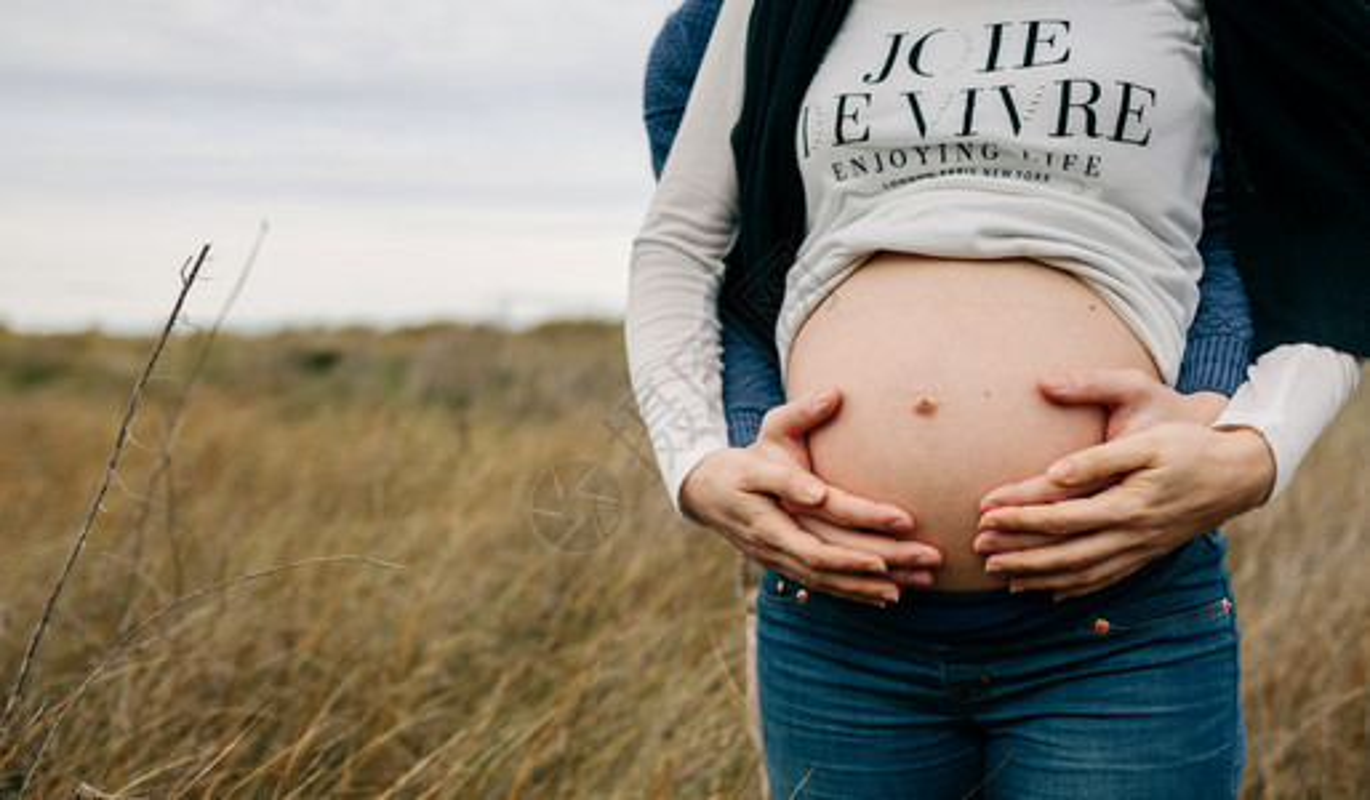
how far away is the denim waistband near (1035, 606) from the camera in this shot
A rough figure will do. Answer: Estimated at 105cm.
